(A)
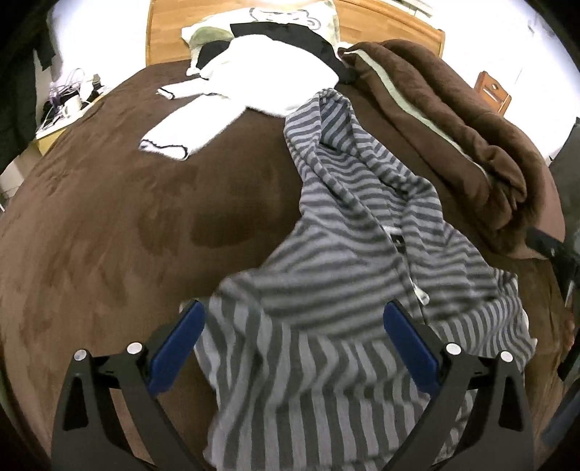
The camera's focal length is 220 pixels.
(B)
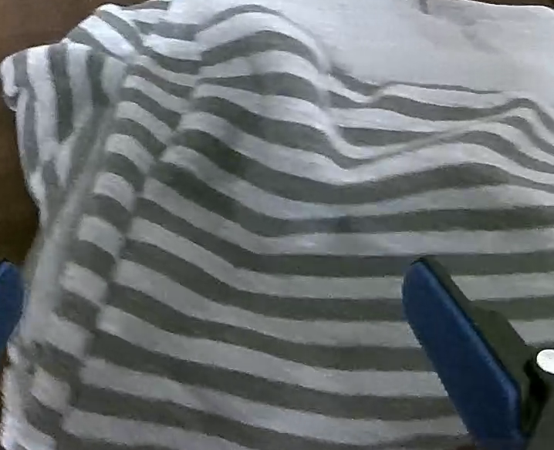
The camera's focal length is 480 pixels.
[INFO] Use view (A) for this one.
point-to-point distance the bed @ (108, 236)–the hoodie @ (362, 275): 0.29 metres
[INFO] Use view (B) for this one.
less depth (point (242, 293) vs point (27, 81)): point (242, 293)
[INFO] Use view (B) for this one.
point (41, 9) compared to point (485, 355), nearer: point (485, 355)
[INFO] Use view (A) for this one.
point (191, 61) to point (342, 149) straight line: 0.79 metres
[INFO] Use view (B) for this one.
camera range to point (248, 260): 0.17 metres
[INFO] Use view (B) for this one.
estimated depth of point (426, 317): 0.11 metres
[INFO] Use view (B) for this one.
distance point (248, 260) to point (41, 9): 0.20 metres
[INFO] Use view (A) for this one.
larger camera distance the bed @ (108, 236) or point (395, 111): point (395, 111)
